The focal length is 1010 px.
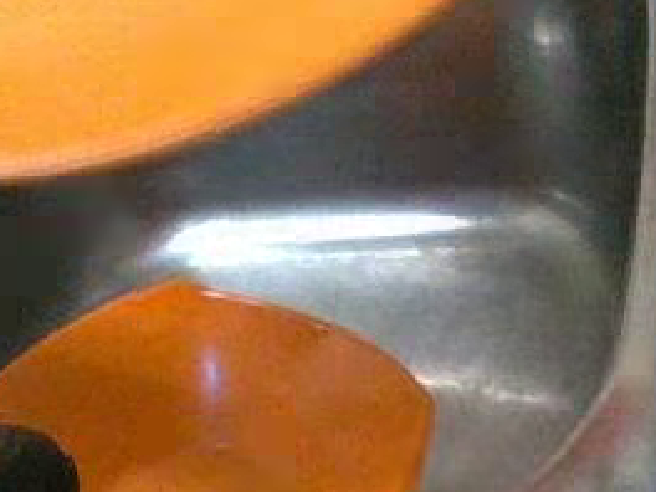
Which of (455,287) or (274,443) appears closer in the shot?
(274,443)

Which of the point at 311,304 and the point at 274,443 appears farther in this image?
the point at 311,304

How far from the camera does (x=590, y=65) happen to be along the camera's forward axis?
1.447ft

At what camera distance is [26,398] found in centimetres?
43.3

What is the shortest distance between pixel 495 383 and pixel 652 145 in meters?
0.173

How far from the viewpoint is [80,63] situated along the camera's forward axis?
227 mm

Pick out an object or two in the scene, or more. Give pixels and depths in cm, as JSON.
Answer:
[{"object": "shallow bowl", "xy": [209, 441], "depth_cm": 42.1}]

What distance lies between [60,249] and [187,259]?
2.80 inches

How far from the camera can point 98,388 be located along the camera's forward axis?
44.0 centimetres

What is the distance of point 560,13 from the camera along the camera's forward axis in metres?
0.447

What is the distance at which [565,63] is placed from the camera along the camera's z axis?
456 millimetres

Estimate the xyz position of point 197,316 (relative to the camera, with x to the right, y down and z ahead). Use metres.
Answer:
(-0.059, 0.032, 0.447)

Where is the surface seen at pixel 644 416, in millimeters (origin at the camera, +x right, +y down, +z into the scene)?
(67, 36, 210)

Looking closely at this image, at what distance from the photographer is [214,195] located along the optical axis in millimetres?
575

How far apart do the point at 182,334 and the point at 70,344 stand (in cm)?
5.2

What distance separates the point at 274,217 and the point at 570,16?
20.0cm

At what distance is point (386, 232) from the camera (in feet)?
1.778
